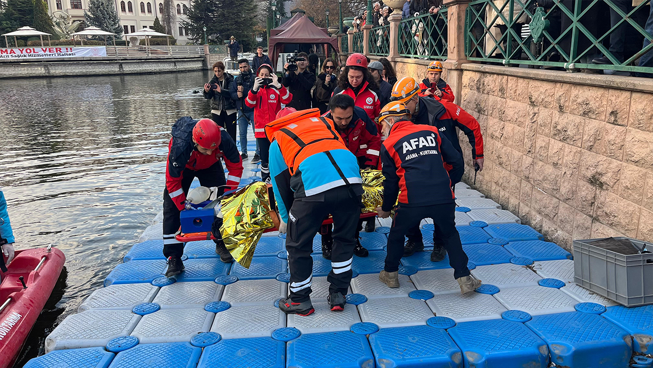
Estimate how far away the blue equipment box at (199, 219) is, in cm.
469.9
